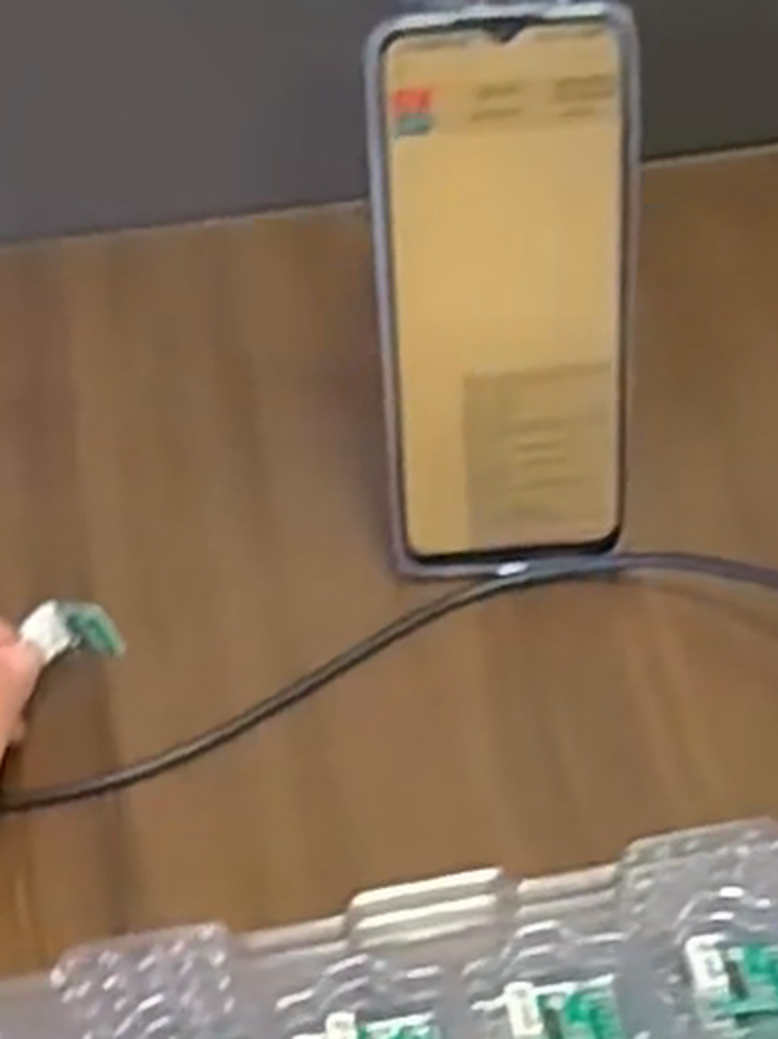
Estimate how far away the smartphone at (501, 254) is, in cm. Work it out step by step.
Edge pixels: (497, 13), (515, 563)
Physical span across the view ≈ 16.7 cm
Apparent span = √((515 - 497)² + (563 - 13)²) = 550 px
Focal length ≈ 1510 px
Depth = focal length · physical span / apparent span = 1510 · 16.7 / 550 = 45.8 cm
